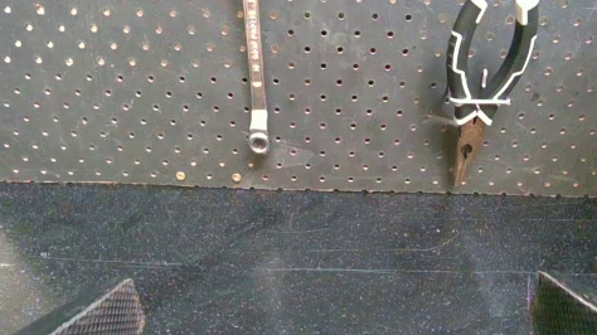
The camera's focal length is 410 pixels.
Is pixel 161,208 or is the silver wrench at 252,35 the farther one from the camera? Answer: Pixel 161,208 is further.
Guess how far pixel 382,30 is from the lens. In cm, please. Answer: Roughly 30.8 centimetres.
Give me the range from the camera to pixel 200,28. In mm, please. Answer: 320 millimetres.
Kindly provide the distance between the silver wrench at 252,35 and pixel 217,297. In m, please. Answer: Around 0.190 metres, point to point.
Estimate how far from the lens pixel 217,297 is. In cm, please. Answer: That's 28.4 centimetres.
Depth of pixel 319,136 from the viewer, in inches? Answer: The depth is 14.0 inches.
